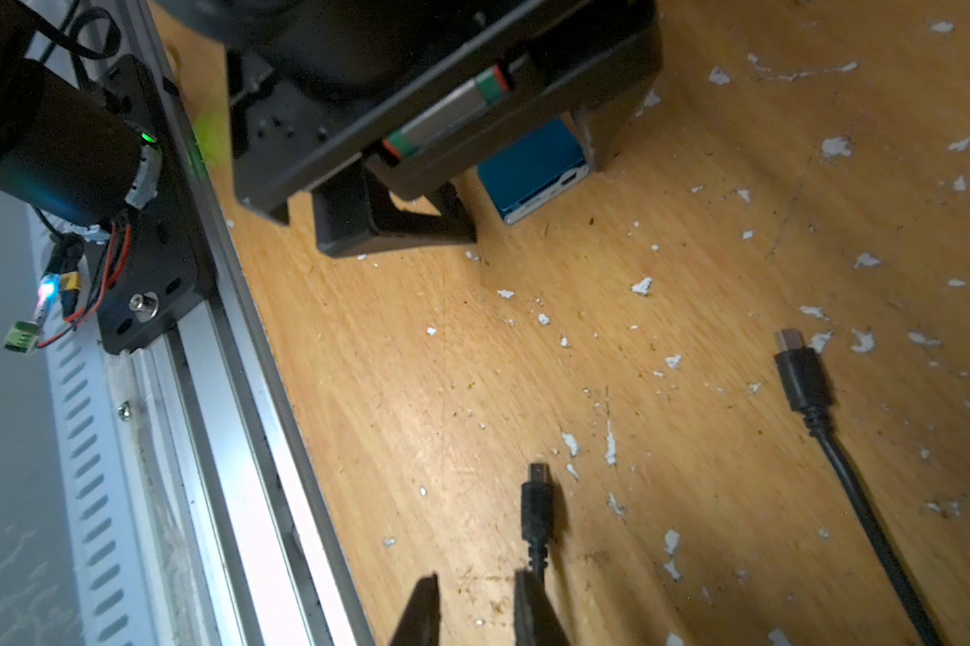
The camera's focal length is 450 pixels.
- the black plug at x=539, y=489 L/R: right
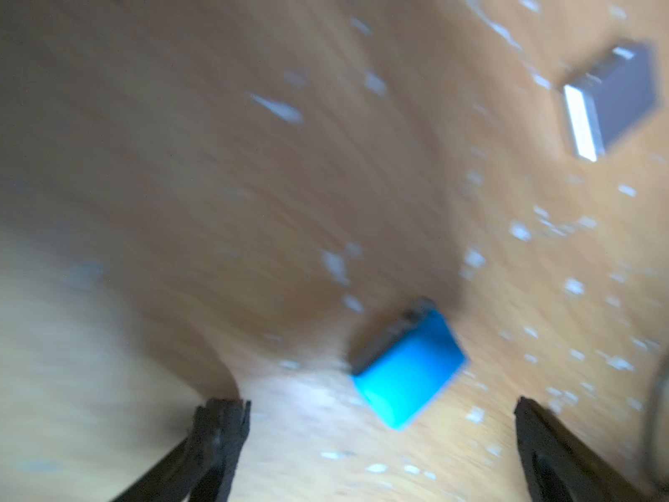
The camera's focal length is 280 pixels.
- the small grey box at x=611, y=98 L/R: right
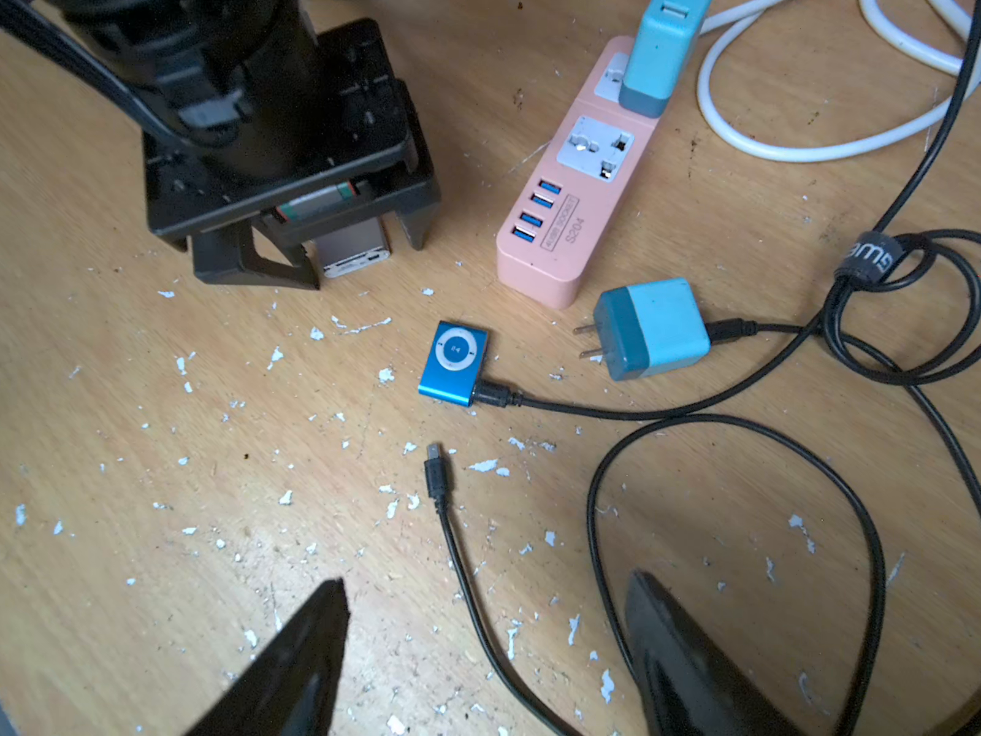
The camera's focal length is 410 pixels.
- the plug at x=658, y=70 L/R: right
